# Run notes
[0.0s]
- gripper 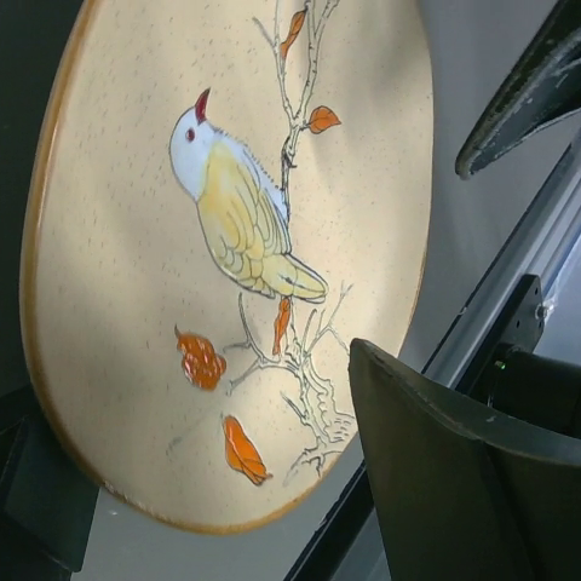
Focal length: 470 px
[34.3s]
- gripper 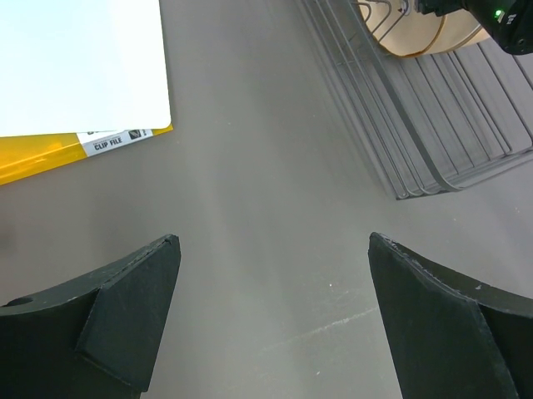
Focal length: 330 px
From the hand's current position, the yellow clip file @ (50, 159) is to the left.
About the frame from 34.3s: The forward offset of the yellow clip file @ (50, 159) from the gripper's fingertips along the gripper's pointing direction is 15.6 cm.
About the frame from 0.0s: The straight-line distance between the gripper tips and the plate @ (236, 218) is 4.2 cm.
